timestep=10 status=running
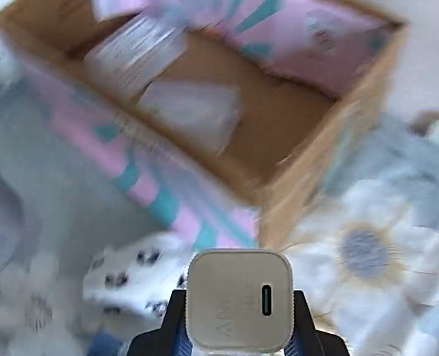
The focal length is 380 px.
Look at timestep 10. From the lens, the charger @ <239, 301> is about 9.5 centimeters away.
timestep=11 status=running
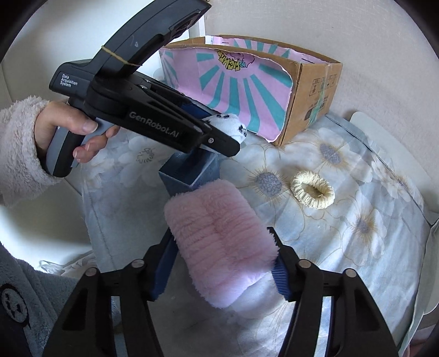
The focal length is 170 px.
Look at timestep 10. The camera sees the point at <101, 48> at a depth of 34.7 centimeters.
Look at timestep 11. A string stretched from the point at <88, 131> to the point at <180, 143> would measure 7.7 centimeters.
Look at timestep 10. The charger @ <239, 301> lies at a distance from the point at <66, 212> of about 22.1 centimeters.
